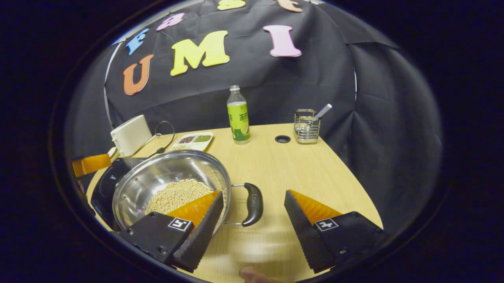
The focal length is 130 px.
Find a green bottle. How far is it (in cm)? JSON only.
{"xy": [237, 102], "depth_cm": 35.6}
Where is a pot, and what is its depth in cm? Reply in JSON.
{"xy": [177, 165], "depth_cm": 26.5}
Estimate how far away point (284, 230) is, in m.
0.156
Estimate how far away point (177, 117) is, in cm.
65.6
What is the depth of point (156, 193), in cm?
21.5
